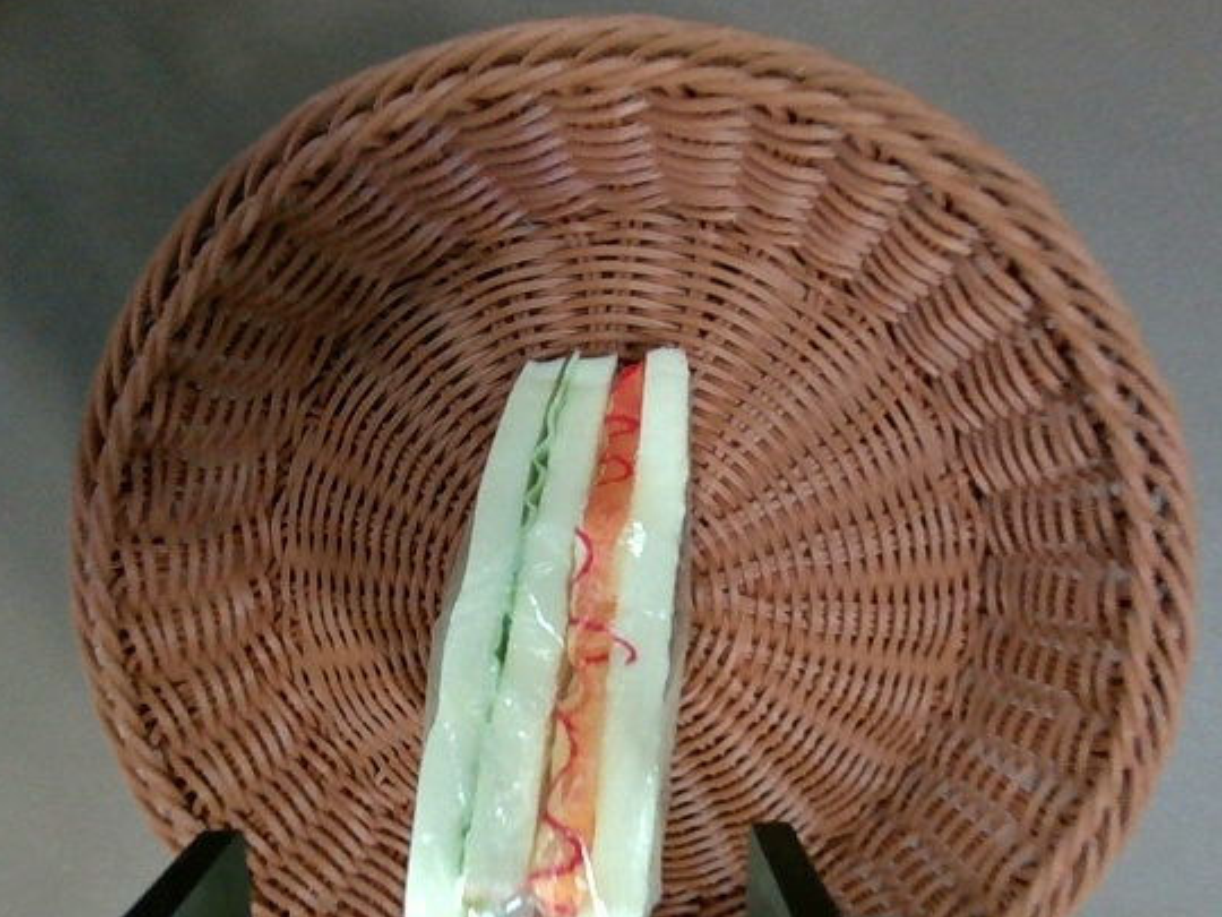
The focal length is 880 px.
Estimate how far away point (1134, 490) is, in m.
0.210
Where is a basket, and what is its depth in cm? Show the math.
Location: (947, 496)
Endpoints: (99, 713), (1154, 370)
Apparent span = √((1154 - 99)² + (713 - 370)²) = 1109 px
True span ≈ 28.9 cm
Distance = focal length · true span / apparent span = 880 · 28.9 / 1109 = 22.9 cm
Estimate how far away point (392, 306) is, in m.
0.258
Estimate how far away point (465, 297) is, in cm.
25.3
